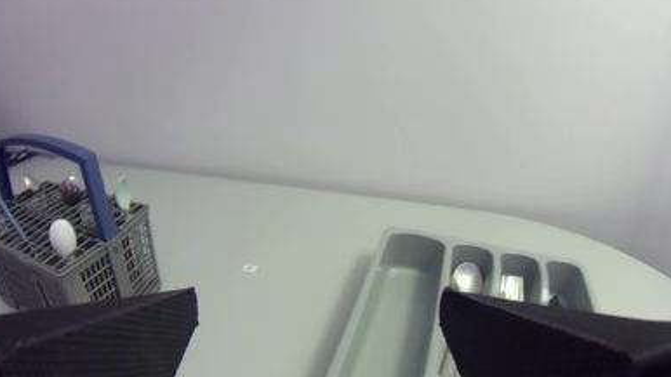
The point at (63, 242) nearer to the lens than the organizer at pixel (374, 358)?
Yes
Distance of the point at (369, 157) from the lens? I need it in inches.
28.5
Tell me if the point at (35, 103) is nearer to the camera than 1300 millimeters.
Yes
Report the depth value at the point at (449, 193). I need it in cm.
72.5
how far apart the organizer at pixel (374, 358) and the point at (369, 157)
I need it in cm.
41.3
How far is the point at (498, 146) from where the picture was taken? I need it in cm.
67.2
